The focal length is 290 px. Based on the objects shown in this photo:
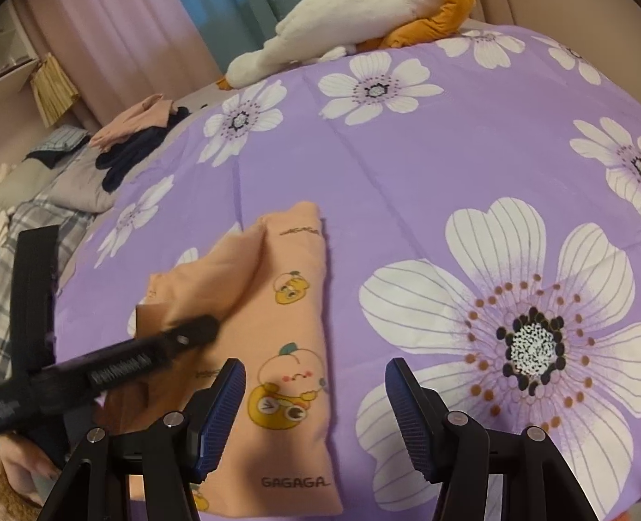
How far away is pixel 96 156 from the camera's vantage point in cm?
78.7

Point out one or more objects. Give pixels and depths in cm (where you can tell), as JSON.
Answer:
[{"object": "bedspread", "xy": [458, 159], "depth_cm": 26.4}, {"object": "garment", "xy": [287, 325]}]

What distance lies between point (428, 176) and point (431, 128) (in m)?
0.117

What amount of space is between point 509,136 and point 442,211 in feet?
0.562

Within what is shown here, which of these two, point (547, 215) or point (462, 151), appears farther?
point (462, 151)

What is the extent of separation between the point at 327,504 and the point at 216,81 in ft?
5.177

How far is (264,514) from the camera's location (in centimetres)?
9.5

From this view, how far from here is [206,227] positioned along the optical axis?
0.352 metres

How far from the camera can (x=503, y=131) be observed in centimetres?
27.4

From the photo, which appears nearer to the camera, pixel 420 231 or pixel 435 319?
pixel 435 319

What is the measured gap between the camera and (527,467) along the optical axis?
0.044 metres

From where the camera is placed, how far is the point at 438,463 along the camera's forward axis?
5.6 centimetres

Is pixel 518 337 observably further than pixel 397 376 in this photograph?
Yes

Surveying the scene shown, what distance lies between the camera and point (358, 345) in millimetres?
172

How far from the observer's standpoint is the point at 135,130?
62.5cm

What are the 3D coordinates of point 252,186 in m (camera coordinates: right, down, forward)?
(-0.093, -0.103, 0.376)

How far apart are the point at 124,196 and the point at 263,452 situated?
82.2cm

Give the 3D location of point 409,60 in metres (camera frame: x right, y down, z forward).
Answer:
(0.181, -0.420, 0.465)
